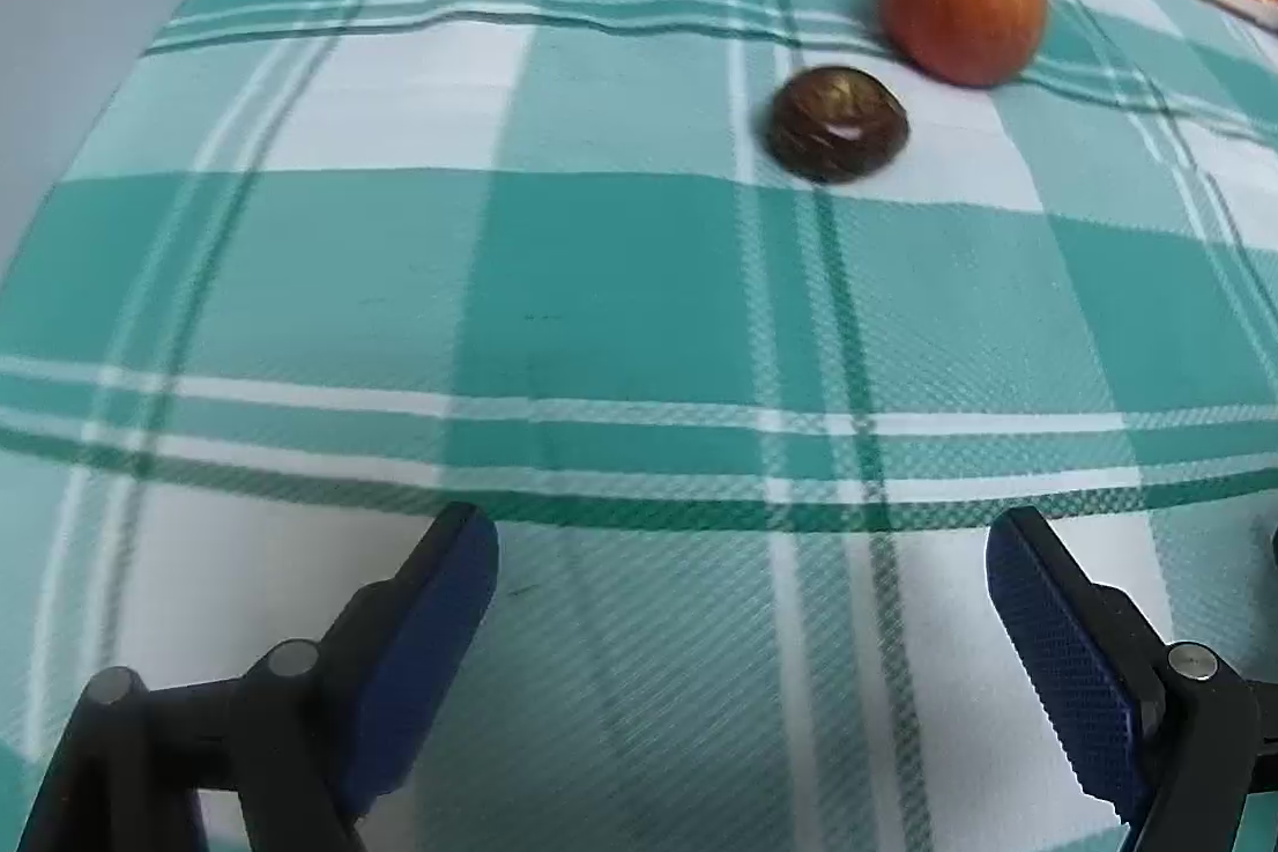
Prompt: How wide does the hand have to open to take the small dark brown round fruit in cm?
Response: 3.8 cm

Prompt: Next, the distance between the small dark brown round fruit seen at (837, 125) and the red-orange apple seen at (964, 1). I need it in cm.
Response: 8.0 cm

